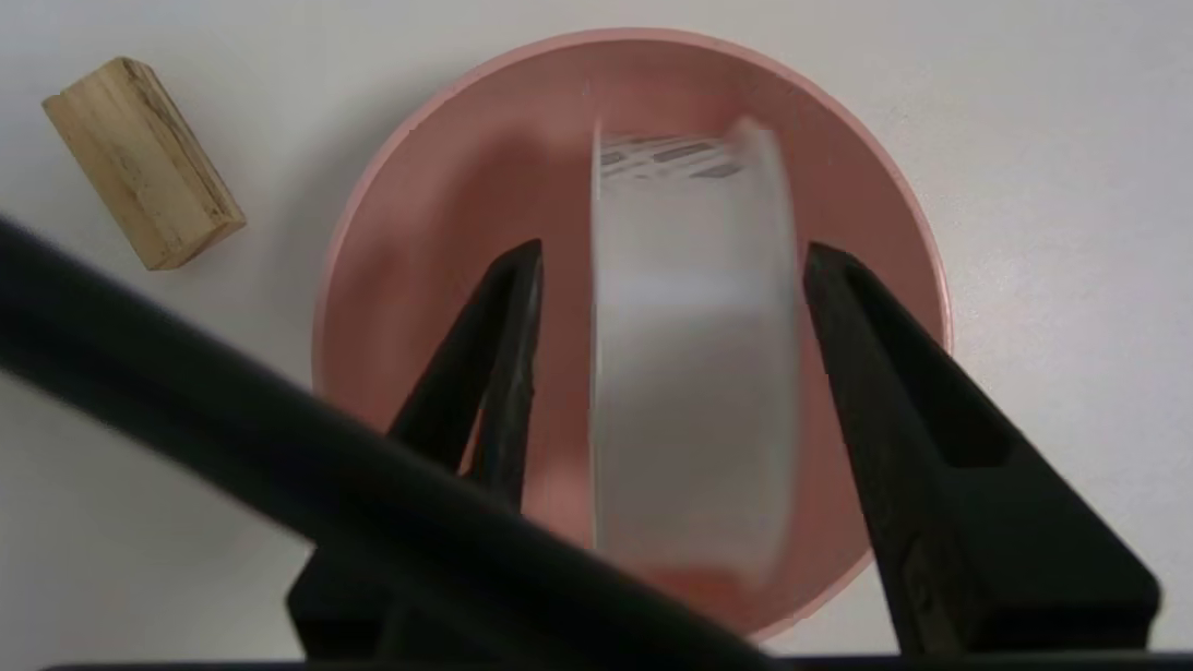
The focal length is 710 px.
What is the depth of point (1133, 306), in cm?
24.0
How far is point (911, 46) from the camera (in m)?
0.238
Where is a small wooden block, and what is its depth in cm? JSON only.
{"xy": [143, 163], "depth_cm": 22.1}
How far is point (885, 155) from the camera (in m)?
0.167
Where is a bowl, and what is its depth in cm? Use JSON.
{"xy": [444, 169], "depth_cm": 18.4}
